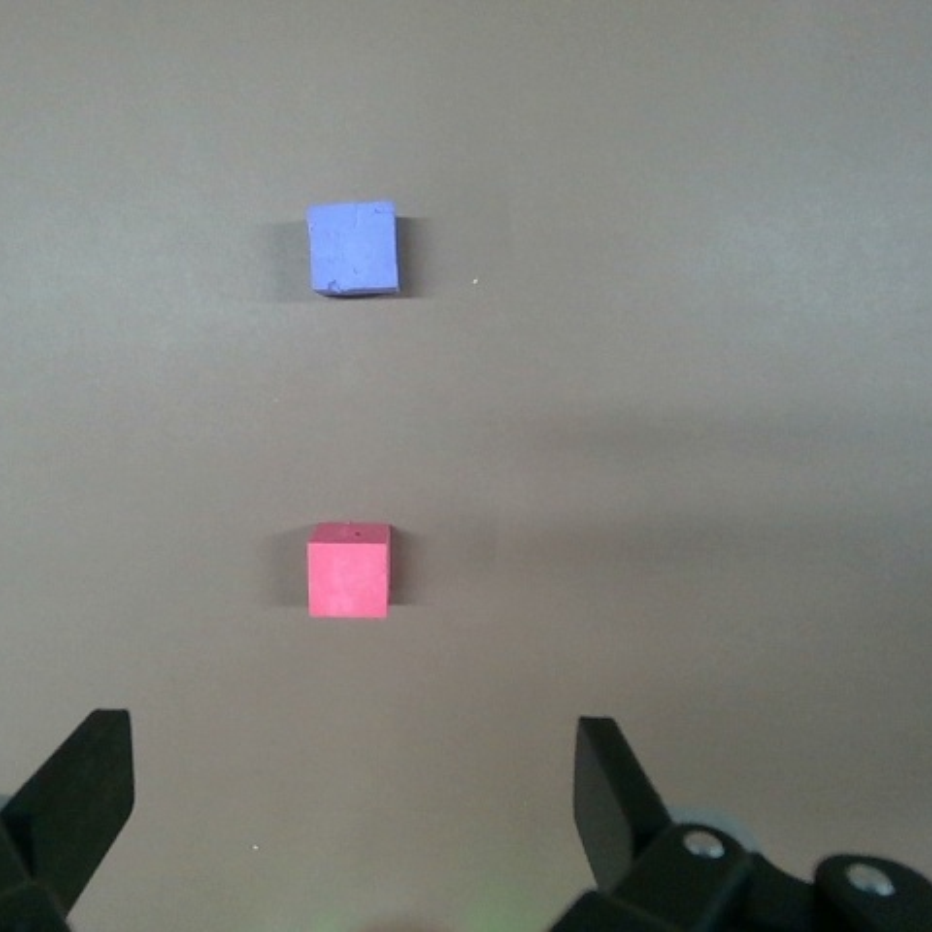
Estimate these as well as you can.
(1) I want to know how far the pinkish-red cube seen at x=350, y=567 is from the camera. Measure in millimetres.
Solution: approx. 570 mm
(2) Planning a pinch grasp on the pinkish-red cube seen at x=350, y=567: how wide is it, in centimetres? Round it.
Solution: approx. 6 cm
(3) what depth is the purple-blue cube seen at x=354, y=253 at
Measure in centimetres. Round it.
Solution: approx. 53 cm
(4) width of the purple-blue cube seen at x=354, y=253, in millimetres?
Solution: approx. 63 mm
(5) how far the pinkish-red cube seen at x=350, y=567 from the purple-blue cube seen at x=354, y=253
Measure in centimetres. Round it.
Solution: approx. 23 cm
